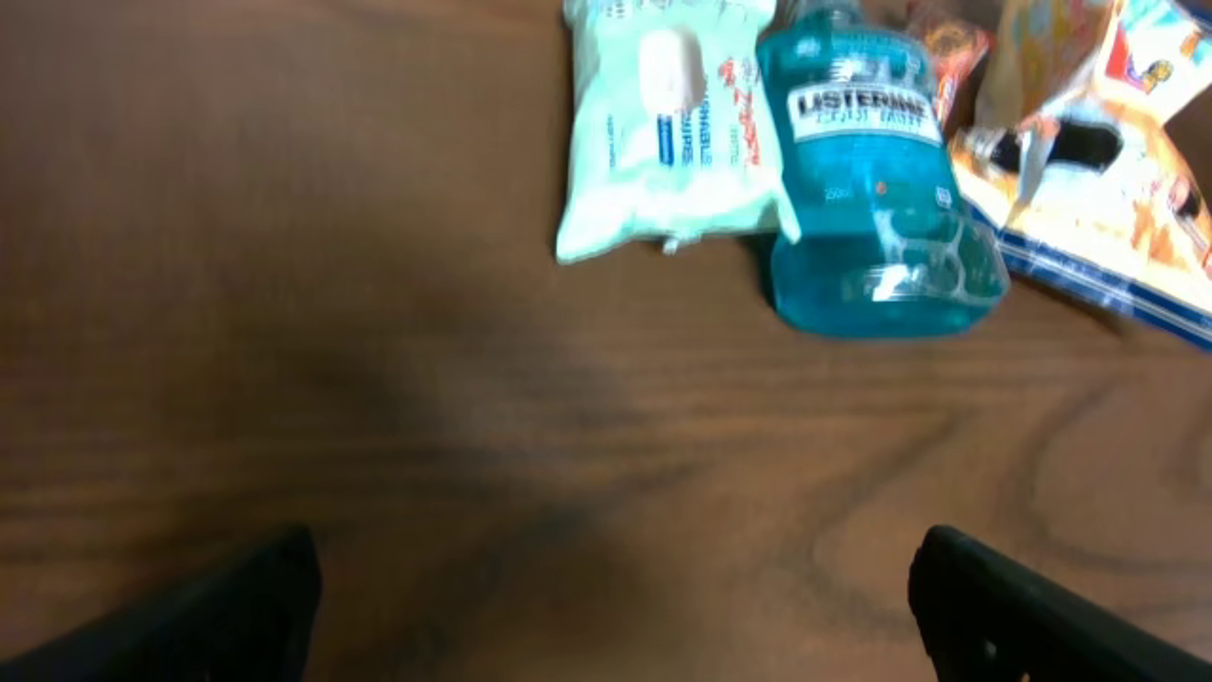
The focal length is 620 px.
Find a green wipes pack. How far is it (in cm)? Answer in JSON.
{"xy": [675, 163], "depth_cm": 20.1}
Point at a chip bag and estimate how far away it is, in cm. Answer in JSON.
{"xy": [1074, 177], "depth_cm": 24.8}
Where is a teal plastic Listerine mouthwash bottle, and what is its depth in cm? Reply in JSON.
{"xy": [891, 271], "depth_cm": 20.3}
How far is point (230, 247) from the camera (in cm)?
17.8
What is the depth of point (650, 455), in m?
0.189
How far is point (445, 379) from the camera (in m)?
0.180
